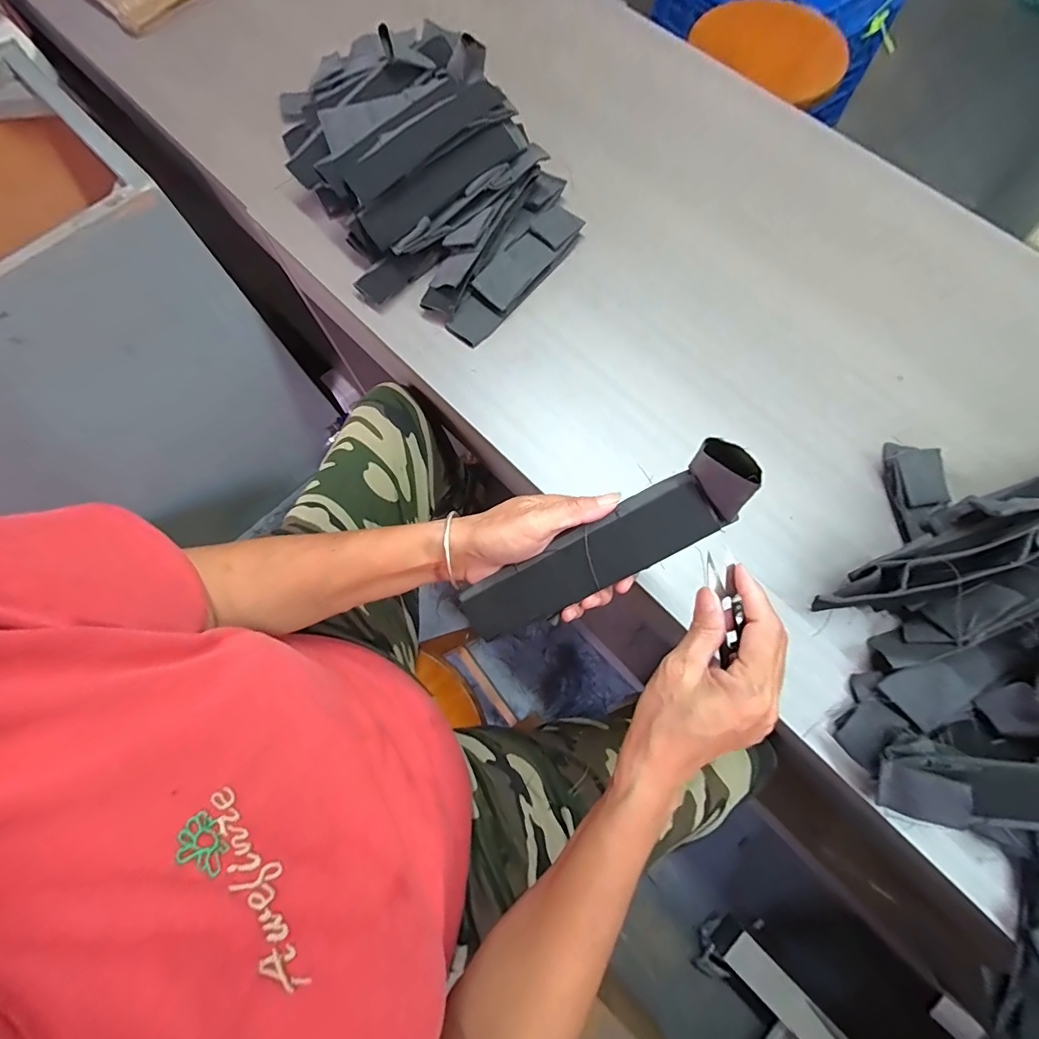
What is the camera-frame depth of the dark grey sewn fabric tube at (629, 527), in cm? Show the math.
Opposite edges: (475, 632), (754, 459)
True size parallel to the image plane: about 22.4 cm
Size in the image = sqrt((754 - 475)^2 + (632 - 459)^2) = 328 px
Focal length: about 480 px
Depth = focal length * true size / size in the image = 480 * 22.4 / 328 = 32.8 cm
